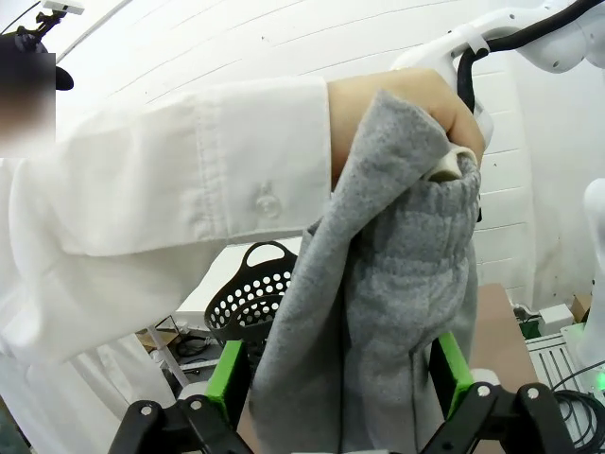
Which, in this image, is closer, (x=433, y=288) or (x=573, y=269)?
(x=433, y=288)

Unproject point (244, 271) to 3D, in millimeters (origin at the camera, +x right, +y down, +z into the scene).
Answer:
(-124, 88, 733)

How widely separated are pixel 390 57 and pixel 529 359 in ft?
4.678

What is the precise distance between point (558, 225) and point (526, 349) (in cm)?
119.8

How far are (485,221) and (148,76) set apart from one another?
6.642 feet

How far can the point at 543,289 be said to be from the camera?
1.436 metres

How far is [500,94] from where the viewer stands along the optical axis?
1.278 meters

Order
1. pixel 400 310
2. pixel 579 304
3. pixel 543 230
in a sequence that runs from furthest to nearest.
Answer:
pixel 543 230 → pixel 579 304 → pixel 400 310

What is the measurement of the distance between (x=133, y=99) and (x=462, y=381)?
2.216m

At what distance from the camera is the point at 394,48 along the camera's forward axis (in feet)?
4.653

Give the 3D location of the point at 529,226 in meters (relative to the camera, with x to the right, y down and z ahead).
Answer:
(1.112, -0.023, 1.405)

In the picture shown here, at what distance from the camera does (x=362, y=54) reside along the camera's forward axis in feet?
4.840

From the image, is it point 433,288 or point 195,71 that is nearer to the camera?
point 433,288

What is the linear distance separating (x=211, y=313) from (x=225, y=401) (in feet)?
1.830

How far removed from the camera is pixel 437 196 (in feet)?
0.329

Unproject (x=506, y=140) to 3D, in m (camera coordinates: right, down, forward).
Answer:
(0.946, -0.419, 1.343)

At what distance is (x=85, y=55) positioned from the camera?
1.775 metres

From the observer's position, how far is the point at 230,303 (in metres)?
0.694

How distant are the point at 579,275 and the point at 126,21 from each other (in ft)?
9.762

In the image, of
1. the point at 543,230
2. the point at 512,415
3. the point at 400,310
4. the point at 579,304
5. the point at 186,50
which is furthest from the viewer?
the point at 186,50

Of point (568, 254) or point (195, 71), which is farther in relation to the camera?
point (195, 71)

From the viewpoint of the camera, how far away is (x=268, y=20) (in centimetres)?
152.5

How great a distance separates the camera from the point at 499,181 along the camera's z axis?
1.417 metres
